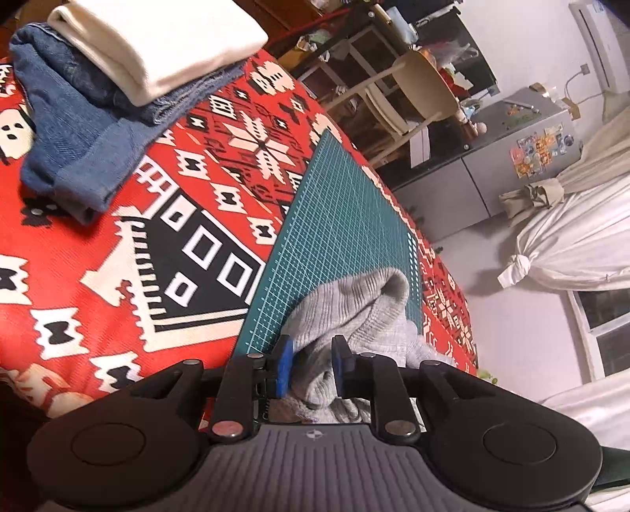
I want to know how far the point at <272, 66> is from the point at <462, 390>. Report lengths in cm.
51.4 cm
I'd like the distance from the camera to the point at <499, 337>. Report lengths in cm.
131.8 cm
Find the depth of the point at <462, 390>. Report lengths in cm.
7.7 cm
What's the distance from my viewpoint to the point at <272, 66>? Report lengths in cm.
39.8 cm
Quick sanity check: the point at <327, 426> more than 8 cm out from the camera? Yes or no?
no
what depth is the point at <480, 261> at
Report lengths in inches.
66.5 in
